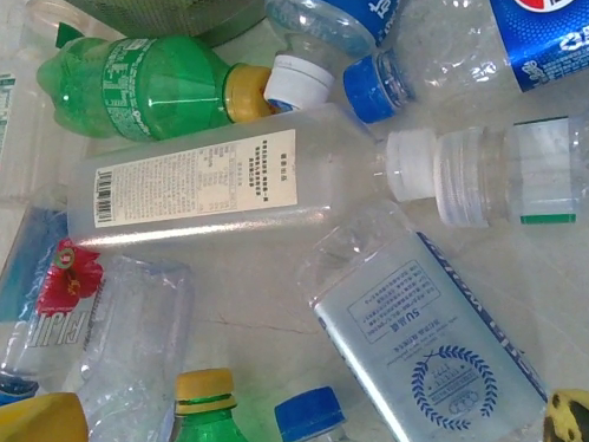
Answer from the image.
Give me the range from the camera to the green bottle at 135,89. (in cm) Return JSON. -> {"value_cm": 24.6}
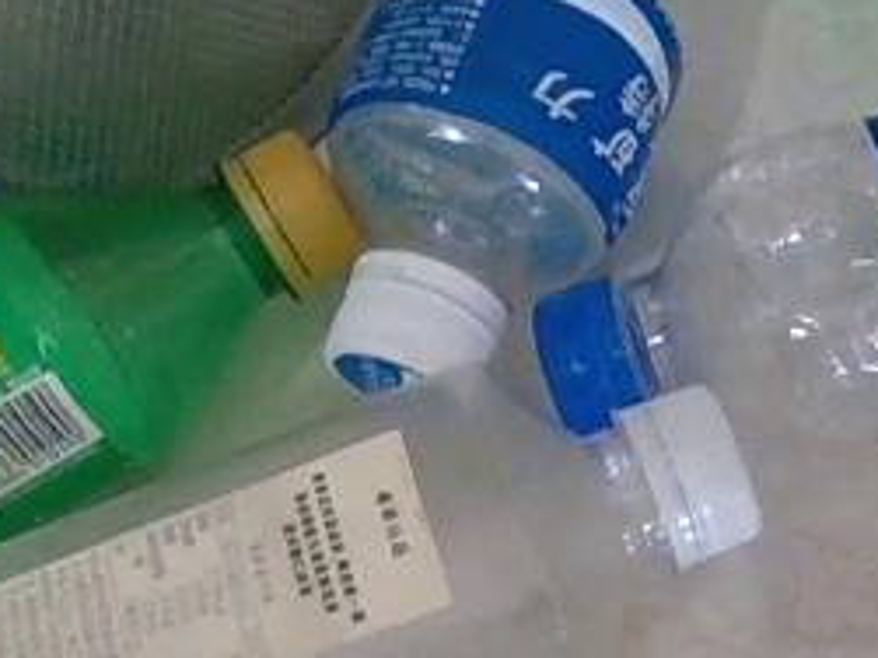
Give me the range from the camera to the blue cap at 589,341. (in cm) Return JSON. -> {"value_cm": 25.8}
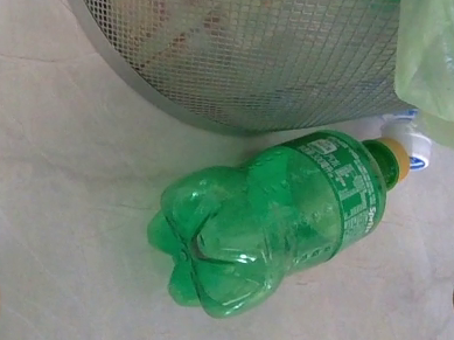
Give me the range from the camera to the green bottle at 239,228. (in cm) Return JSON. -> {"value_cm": 18.2}
